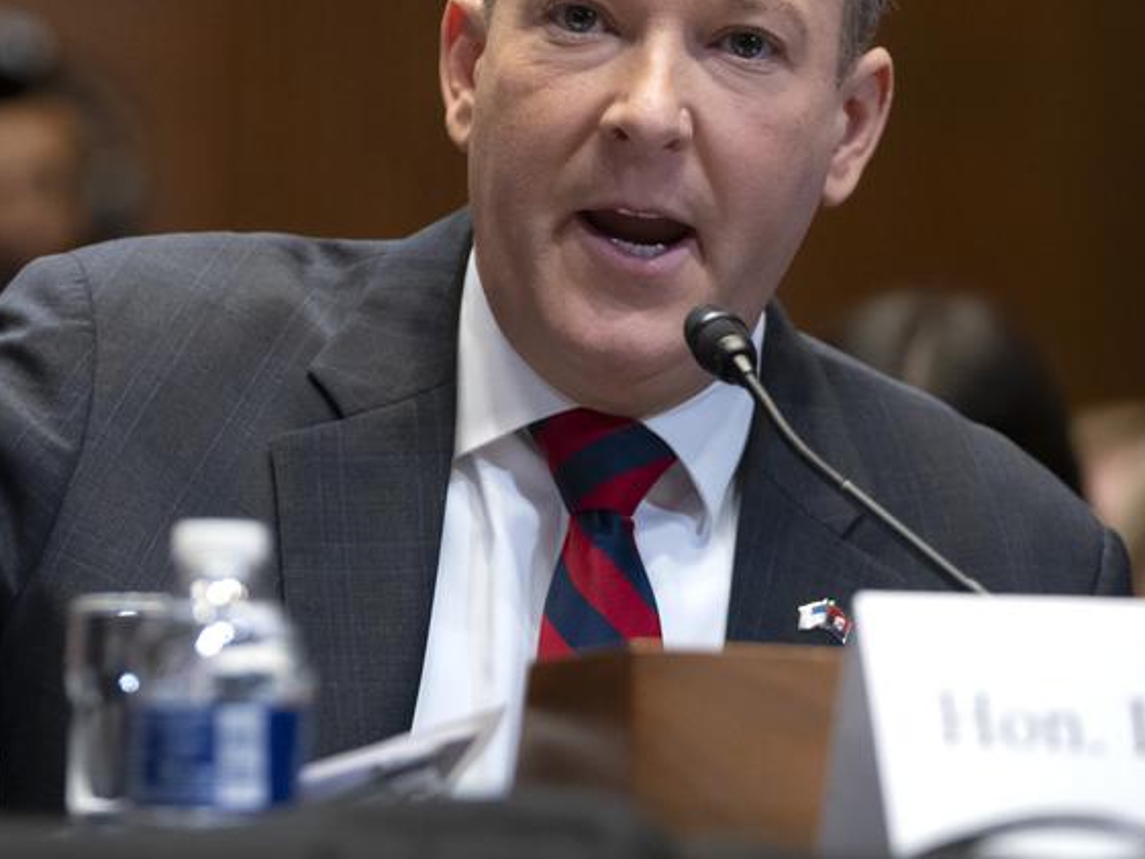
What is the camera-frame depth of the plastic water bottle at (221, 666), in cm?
192.7
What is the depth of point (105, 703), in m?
2.015
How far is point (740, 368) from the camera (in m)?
2.180
